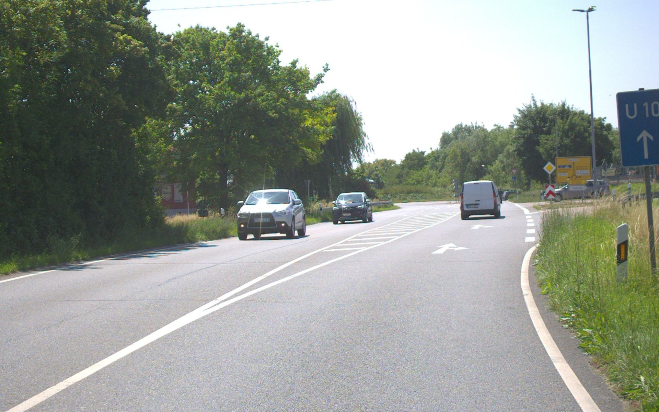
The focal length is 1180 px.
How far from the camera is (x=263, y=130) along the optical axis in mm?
67655

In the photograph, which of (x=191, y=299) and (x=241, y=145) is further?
(x=241, y=145)

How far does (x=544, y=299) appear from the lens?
15242mm

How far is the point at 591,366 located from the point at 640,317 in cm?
85

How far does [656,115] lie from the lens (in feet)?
46.0

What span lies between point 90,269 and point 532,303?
9.44 meters

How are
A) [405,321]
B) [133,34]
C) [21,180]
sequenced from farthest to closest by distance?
[133,34] > [21,180] > [405,321]

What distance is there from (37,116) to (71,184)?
3.48 metres

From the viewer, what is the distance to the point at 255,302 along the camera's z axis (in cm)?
1490

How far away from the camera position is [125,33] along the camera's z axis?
95.0 feet

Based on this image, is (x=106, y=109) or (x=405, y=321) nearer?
(x=405, y=321)

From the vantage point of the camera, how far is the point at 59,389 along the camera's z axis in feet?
28.5

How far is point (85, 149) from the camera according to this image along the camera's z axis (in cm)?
3027

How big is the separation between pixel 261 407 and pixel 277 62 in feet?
207

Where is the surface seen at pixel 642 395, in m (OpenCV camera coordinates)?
(2.19, 1.33, 8.17)

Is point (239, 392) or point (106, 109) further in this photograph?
point (106, 109)

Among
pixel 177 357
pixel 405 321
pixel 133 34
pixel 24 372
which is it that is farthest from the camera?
pixel 133 34

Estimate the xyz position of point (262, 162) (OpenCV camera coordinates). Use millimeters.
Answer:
(-3724, -2246, 67272)

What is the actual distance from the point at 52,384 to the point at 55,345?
2.22m

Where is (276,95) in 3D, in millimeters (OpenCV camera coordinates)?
(-2852, -5900, 65785)

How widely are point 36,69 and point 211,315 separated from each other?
618 inches

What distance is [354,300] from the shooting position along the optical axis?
595 inches

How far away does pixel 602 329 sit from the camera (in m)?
10.8
